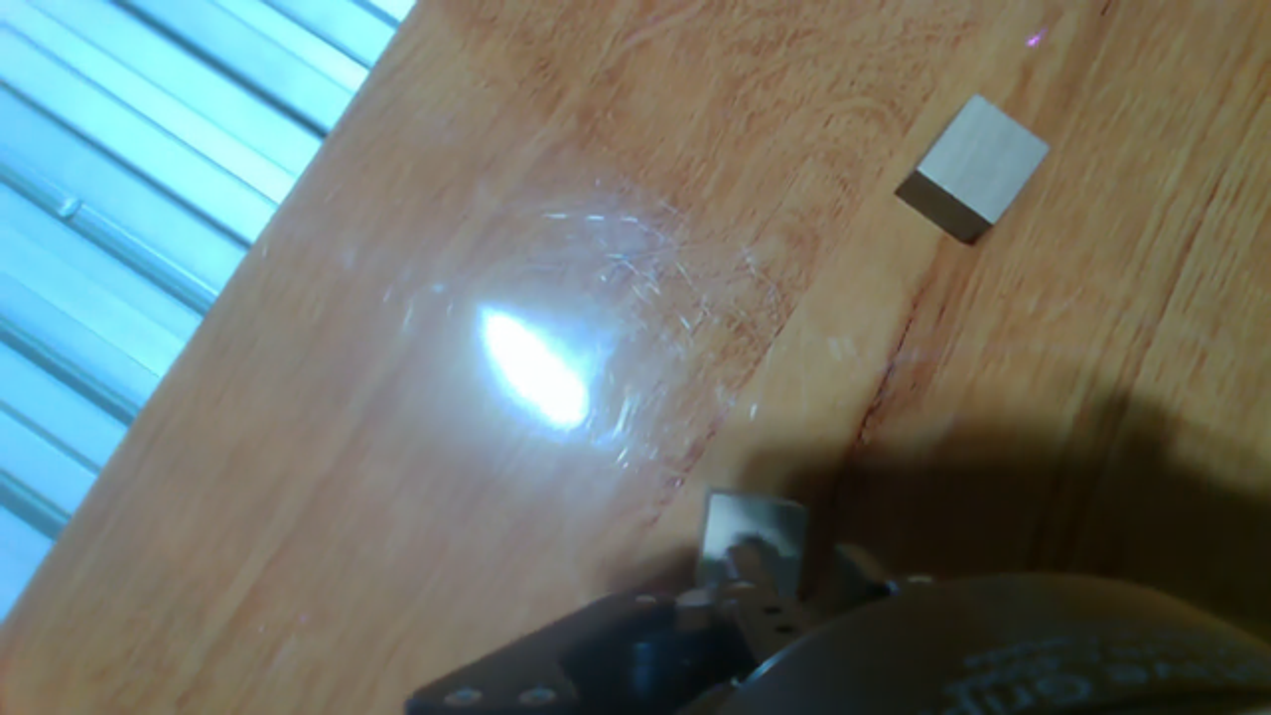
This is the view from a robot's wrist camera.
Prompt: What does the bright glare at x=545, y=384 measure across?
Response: 0.8 inches.

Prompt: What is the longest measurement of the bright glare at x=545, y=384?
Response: 1.9 inches.

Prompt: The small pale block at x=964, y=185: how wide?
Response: 1.5 inches.

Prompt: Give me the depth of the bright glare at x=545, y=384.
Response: 12.0 inches.

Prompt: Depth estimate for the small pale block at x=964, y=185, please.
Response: 10.9 inches.

